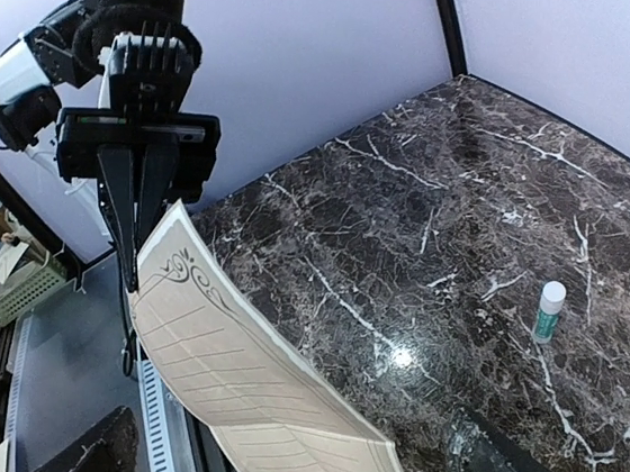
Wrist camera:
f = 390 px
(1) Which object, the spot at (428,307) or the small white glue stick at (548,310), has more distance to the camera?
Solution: The spot at (428,307).
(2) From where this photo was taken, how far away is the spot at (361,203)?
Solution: 0.615 m.
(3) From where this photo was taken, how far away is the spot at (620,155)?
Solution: 0.488 m.
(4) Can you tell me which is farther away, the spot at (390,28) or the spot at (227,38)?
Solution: The spot at (390,28).
